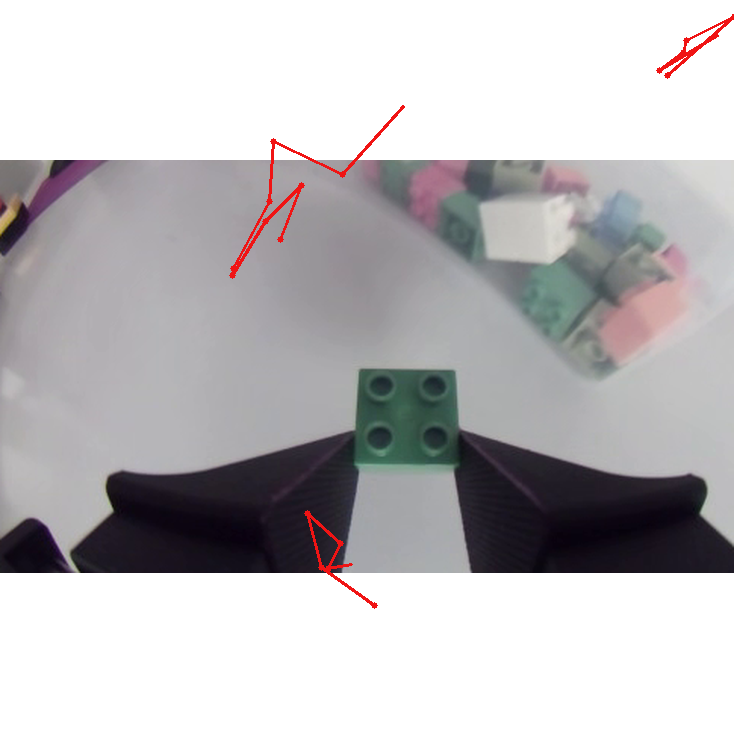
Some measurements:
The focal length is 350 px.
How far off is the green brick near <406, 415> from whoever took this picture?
101 millimeters
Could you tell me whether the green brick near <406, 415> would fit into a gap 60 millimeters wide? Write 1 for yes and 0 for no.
1
